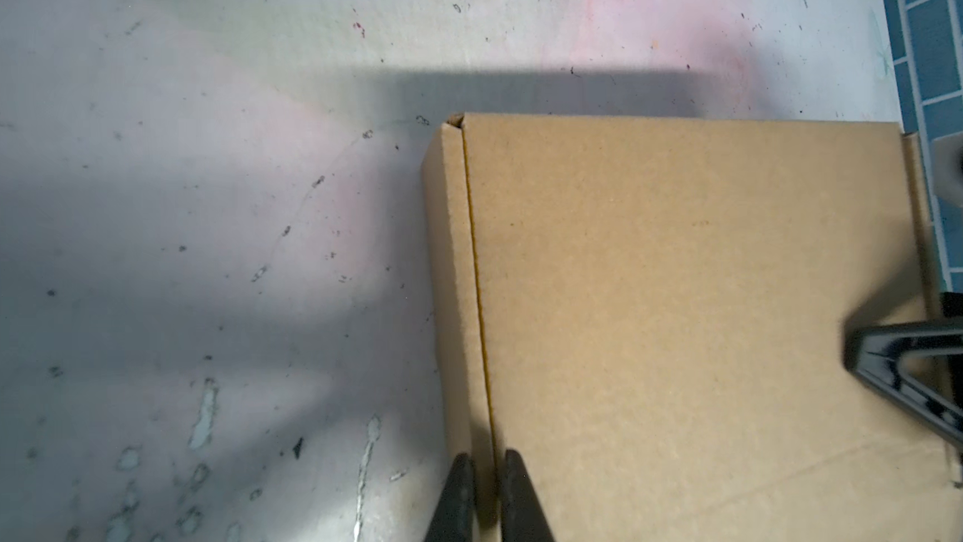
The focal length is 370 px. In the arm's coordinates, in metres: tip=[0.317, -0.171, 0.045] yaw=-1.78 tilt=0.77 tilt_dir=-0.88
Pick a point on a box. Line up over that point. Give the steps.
Box: at (663, 261)
Going straight down, the gripper lands at: (480, 469)
Error right in the image ≈ 0.067 m
Error up in the image ≈ 0.051 m
Image right, in the arm's axes = (cos(yaw), sin(yaw)) = (cos(-1.78), sin(-1.78)) = (-0.208, -0.978)
Image up, in the arm's axes = (-sin(yaw), cos(yaw)) = (0.978, -0.208)
Move = error right × image right + error up × image up = 0.067 × (-0.208, -0.978) + 0.051 × (0.978, -0.208) = (0.036, -0.076) m
New position = tip + move = (0.317, -0.171) + (0.036, -0.076) = (0.353, -0.247) m
Length of the move = √(0.036² + (-0.076)²) = 0.084 m
Lined up to begin with (within 0.02 m)? 0.084 ≥ 0.02, so no
